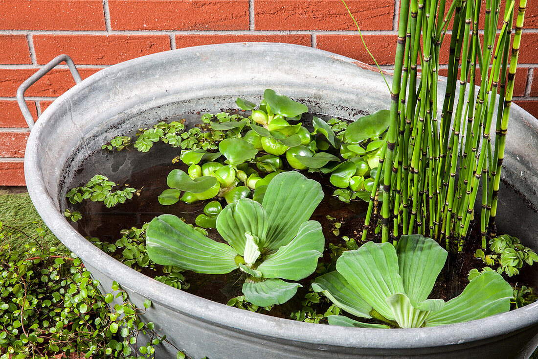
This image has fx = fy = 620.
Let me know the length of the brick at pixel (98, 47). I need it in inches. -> about 9.3 in
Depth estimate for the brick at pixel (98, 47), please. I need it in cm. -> about 108.7 cm
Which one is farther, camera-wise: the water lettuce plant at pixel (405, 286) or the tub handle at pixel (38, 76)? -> the tub handle
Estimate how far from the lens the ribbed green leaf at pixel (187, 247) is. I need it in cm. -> about 67.9 cm
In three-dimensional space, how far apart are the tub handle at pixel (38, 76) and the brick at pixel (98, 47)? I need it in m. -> about 0.327 m
